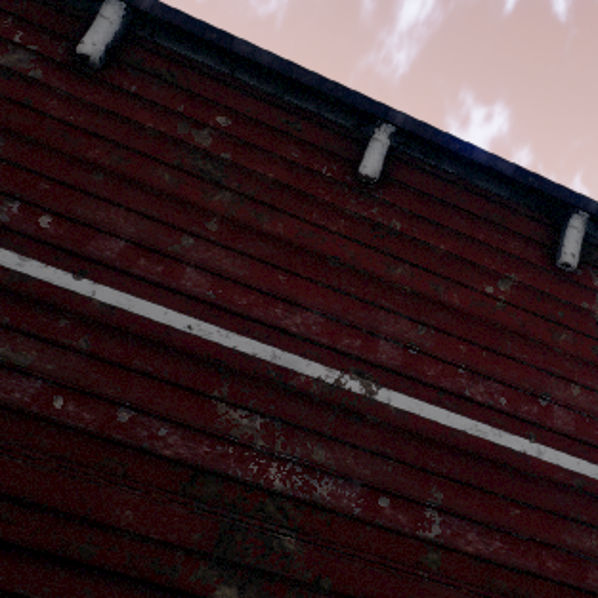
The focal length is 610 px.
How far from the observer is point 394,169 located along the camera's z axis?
4.84 m

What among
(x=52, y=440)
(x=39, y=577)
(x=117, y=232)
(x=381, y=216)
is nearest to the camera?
(x=39, y=577)

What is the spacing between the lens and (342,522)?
12.6ft

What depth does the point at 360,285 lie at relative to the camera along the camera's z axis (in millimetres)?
4438

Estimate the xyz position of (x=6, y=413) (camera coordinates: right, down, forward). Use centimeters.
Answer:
(-159, 65, 387)

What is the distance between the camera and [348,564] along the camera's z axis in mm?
3751

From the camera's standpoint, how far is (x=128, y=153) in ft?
15.0

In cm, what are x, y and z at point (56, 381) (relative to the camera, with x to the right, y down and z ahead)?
(-136, 48, 394)

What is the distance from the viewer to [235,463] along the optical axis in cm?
390

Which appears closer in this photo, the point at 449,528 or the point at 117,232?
the point at 449,528

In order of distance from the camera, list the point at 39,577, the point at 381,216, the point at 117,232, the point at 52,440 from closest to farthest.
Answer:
the point at 39,577 < the point at 52,440 < the point at 117,232 < the point at 381,216

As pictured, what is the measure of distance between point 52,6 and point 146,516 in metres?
3.67

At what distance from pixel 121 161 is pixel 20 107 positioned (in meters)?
0.73

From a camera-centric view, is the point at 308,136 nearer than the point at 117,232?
No

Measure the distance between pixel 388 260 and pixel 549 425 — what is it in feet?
5.60

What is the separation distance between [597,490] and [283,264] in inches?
110

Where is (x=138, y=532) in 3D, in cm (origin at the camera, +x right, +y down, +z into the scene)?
(-86, 131, 370)

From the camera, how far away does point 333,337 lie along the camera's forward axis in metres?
4.27

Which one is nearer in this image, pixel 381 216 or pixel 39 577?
pixel 39 577

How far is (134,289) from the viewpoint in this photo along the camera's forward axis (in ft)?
13.8

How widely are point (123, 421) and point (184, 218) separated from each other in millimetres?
1404

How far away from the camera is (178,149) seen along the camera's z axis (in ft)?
15.2

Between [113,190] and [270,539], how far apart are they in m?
2.50
